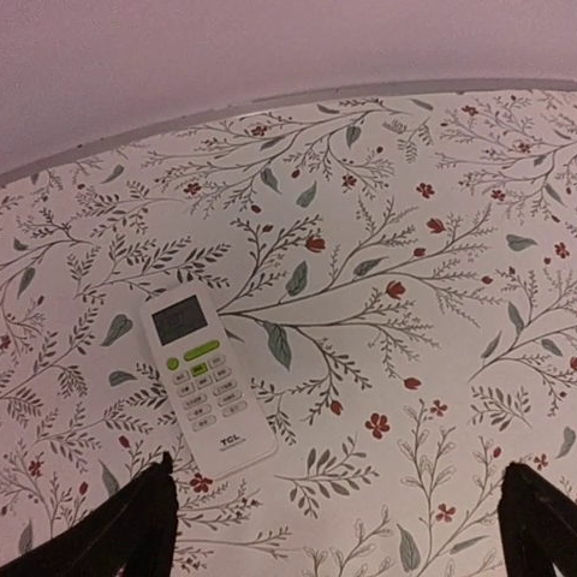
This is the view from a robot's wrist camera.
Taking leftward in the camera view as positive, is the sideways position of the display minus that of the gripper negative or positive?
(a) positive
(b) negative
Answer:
(a)
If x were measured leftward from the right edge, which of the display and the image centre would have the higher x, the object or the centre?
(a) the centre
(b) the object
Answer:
(b)
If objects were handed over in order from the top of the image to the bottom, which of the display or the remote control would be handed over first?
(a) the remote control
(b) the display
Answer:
(b)
